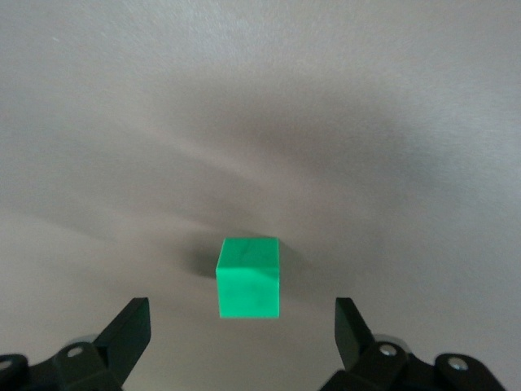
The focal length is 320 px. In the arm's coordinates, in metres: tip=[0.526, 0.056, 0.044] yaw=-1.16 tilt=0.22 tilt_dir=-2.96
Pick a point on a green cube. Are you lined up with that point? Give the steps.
Green cube: at (250, 275)
Spot straight below the gripper: (243, 316)
Gap right in the image ≈ 0.004 m
Gap up in the image ≈ 0.024 m
Image right, in the arm's axes = (cos(yaw), sin(yaw)) = (cos(-1.16), sin(-1.16)) = (0.399, -0.917)
Image up, in the arm's axes = (-sin(yaw), cos(yaw)) = (0.917, 0.399)
Move = gap right × image right + gap up × image up = 0.004 × (0.399, -0.917) + 0.024 × (0.917, 0.399) = (0.024, 0.006) m
New position = tip + move = (0.526, 0.056) + (0.024, 0.006) = (0.550, 0.062) m
Length of the move = √(0.024² + 0.006²) = 0.025 m
Lined up (within 0.02 m)? 0.025 ≥ 0.02, so no
